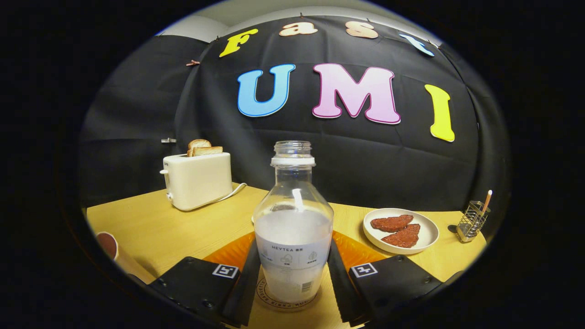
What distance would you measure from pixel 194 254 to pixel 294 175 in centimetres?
25.6

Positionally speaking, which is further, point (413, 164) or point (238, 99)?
point (238, 99)

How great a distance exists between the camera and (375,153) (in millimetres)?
474

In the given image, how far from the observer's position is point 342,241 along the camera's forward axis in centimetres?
11.3

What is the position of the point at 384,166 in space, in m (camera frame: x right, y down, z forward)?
(0.312, -0.016, 0.471)

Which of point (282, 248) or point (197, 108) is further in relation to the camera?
point (197, 108)

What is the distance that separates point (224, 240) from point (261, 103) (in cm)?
59.9

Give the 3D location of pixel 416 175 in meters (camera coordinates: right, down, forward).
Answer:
(0.448, 0.023, 0.431)

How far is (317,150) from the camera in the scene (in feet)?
1.772

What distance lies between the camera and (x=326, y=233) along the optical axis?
94 millimetres

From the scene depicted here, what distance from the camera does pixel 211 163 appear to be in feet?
1.238

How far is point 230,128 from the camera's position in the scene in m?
0.657

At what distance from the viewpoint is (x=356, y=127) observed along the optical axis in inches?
18.96

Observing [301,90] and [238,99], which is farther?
[238,99]

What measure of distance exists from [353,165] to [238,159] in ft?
1.639

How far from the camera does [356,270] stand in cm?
6.4

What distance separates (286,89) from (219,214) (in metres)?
0.576

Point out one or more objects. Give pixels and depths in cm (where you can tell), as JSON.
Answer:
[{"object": "wooden table", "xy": [155, 228]}, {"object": "round light coaster", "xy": [285, 306]}, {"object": "cream toaster", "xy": [197, 180], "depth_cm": 33.6}, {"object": "brown cup", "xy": [112, 248]}, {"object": "small wire holder", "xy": [473, 221]}, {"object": "orange mat", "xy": [354, 250], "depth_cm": 9.6}]
